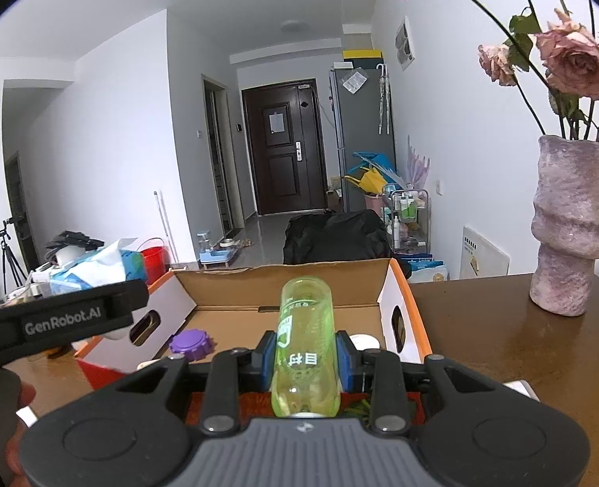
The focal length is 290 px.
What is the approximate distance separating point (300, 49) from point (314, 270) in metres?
4.39

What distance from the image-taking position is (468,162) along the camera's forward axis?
1.11 metres

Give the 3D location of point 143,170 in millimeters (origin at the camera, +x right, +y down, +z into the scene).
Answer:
(-1477, -719, 2449)

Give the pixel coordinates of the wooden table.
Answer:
(501,338)

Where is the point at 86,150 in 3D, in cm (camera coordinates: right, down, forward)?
(-228.5, -106.0, 241.8)

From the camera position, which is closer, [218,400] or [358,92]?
[218,400]

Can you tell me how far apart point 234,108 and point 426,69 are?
3234 millimetres

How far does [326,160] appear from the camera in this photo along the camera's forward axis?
4.39 meters

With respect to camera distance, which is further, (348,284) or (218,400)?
(348,284)

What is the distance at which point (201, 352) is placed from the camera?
31.7 cm

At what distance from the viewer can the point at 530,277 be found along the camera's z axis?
394 mm

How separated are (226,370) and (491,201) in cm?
117.5

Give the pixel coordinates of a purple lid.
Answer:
(192, 345)

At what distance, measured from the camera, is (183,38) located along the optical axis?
2.34m

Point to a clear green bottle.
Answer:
[305,338]

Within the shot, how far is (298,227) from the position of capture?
1.41 meters

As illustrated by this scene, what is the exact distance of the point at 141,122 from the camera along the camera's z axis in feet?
7.57

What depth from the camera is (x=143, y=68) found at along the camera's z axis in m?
2.14

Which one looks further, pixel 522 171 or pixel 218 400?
pixel 522 171

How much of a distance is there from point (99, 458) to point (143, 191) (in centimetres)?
293.0
